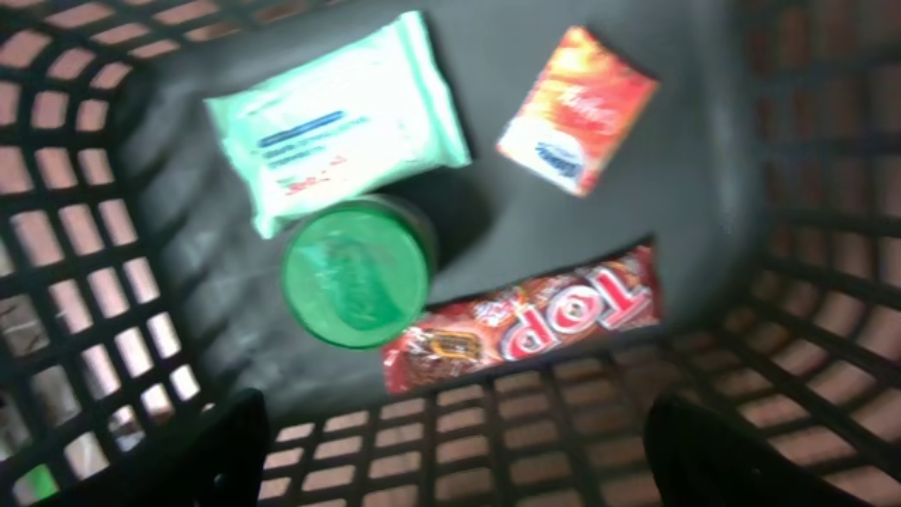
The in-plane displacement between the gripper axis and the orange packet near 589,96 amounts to 76 millimeters right and 39 millimeters up.
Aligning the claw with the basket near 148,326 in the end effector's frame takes 179 millimeters left and 83 millimeters down.
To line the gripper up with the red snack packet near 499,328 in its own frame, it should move 27 millimeters right and 89 millimeters down.
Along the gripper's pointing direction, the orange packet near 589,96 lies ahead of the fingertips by 197 millimeters.
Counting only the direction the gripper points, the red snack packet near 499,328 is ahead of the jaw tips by 157 millimeters.
